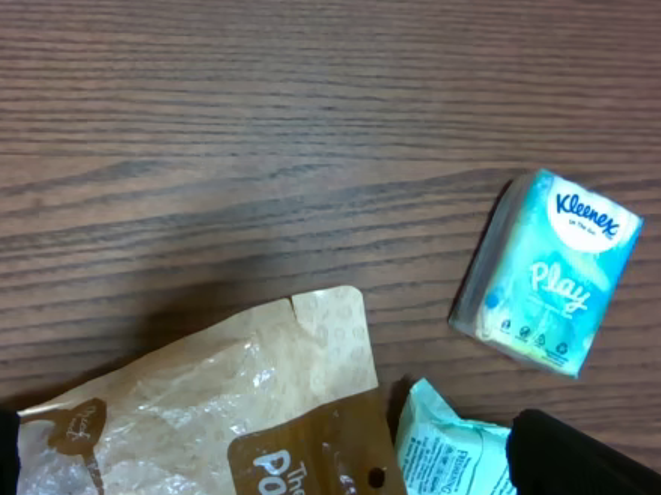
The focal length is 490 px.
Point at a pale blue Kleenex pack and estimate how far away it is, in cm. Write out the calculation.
Pixel: (562, 233)
Endpoints: (510, 354), (582, 188)
Apparent size = √((582 − 510)² + (354 − 188)²) = 181 px
Physical size ≈ 7.3 cm
Depth = focal length × physical size ÷ apparent size = 490 × 7.3 ÷ 181 = 19.8 cm
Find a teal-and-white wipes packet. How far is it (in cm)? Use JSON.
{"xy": [452, 449], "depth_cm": 19.1}
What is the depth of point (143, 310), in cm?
21.2
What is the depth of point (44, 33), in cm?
21.0
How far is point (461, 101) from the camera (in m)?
0.223
